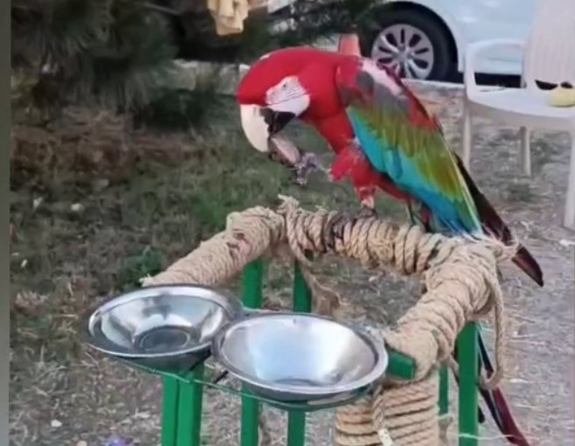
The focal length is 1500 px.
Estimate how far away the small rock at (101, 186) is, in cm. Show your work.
Edge pixels: (92, 183), (109, 183)
Real size ≈ 3.0 cm
Apparent size = 109 - 92 = 17 px
Distance from the camera = focal length × real size / apparent size = 1500 × 3.0 / 17 = 264.7 cm
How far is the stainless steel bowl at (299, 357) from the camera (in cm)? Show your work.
Edge pixels: (213, 352), (387, 352)
Real size ≈ 22.0 cm
Apparent size = 387 - 213 = 174 px
Distance from the camera = focal length × real size / apparent size = 1500 × 22.0 / 174 = 189.7 cm
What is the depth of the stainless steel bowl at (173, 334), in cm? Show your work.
Edge pixels: (88, 317), (239, 316)
Real size ≈ 19.7 cm
Apparent size = √((239 - 88)² + (317 - 316)²) = 151 px
Distance from the camera = focal length × real size / apparent size = 1500 × 19.7 / 151 = 195.7 cm
